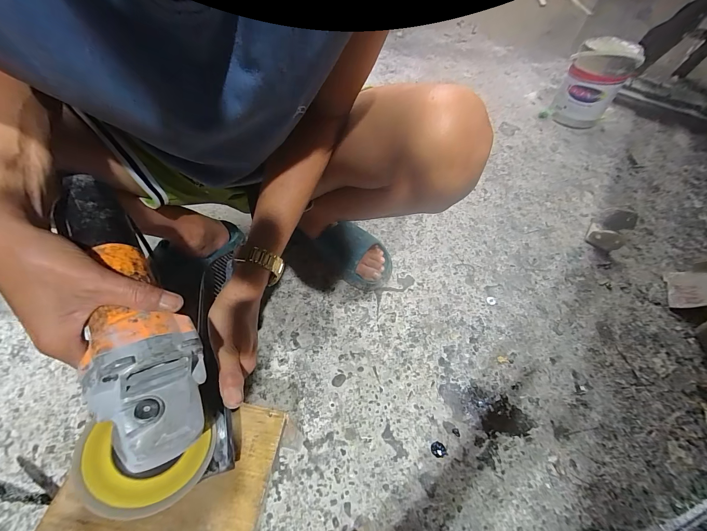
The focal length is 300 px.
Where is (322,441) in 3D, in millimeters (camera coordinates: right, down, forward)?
(-48, 269, 458)

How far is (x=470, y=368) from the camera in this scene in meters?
0.535

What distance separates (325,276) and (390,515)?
0.411m

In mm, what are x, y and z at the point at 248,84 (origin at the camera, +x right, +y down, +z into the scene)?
(-78, -135, 224)

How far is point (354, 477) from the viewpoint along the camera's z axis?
0.436 metres

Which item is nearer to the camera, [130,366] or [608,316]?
[130,366]

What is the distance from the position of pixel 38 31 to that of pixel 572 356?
0.792 metres

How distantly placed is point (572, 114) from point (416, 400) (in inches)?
50.09

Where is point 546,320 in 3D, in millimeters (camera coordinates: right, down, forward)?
(397, 113, 618)

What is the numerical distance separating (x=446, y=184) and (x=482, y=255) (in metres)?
0.470

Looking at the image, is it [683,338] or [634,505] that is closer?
[634,505]

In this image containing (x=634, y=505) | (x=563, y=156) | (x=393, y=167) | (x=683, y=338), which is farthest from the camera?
(x=563, y=156)

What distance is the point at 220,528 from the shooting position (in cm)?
25.4

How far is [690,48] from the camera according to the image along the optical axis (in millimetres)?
1501

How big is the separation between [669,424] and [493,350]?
0.961 ft

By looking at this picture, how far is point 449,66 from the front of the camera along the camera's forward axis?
4.482 feet

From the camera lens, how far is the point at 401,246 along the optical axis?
705mm

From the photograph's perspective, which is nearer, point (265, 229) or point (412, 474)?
point (265, 229)

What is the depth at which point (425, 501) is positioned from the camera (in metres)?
0.422

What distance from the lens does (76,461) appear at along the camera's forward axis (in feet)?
0.712

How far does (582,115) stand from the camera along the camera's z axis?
45.18 inches

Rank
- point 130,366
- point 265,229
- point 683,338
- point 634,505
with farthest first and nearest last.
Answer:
point 683,338, point 634,505, point 265,229, point 130,366

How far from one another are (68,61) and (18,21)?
0.083 feet
